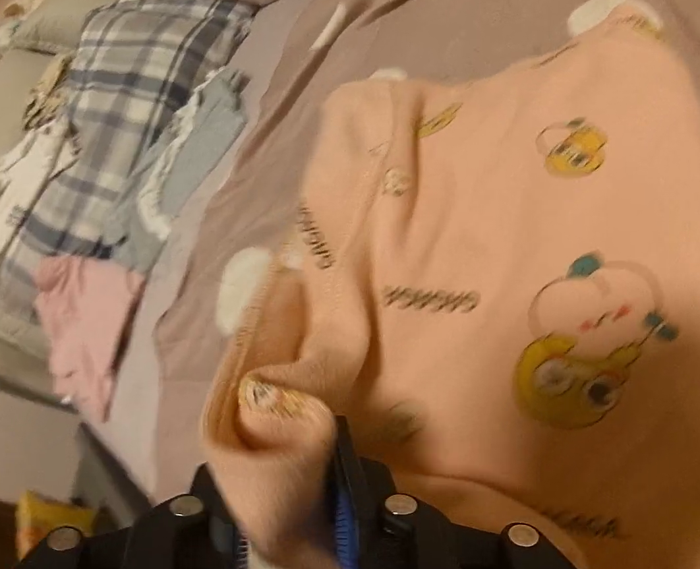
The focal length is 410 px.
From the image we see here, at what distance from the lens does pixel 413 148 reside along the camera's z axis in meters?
0.169

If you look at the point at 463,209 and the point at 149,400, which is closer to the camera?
the point at 463,209

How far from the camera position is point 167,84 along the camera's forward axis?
1.794ft

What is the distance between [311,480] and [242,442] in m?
0.023

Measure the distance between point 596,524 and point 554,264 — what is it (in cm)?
7.8

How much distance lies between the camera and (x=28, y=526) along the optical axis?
328 mm

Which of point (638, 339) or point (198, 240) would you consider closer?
point (638, 339)

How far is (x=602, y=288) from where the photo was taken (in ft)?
0.339

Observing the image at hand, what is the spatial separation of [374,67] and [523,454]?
31.1 centimetres

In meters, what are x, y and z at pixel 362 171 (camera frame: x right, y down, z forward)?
(0.006, -0.049, 0.173)

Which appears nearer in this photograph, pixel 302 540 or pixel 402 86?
pixel 302 540

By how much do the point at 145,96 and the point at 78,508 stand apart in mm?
640

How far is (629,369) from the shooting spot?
0.093 meters

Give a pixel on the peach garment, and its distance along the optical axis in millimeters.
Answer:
(519, 241), 127 millimeters

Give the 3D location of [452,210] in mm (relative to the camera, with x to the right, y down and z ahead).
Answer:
(39, -28, 148)

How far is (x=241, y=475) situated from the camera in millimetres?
83

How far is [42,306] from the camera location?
48.7 cm

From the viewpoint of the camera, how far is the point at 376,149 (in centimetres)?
17.4
